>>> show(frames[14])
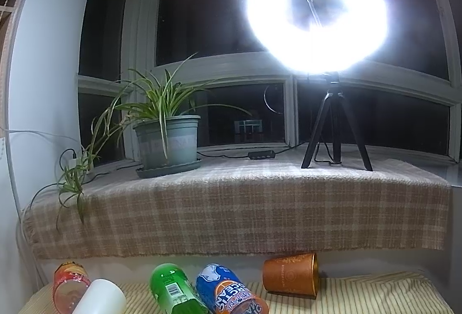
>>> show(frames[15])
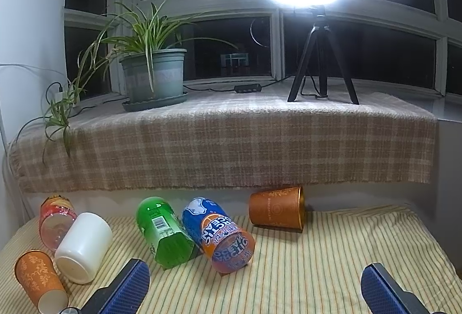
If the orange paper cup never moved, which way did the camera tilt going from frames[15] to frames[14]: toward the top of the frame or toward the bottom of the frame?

Toward the top of the frame

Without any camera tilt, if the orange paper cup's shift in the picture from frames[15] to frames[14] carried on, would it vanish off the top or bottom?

Bottom

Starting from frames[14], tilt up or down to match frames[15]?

Down

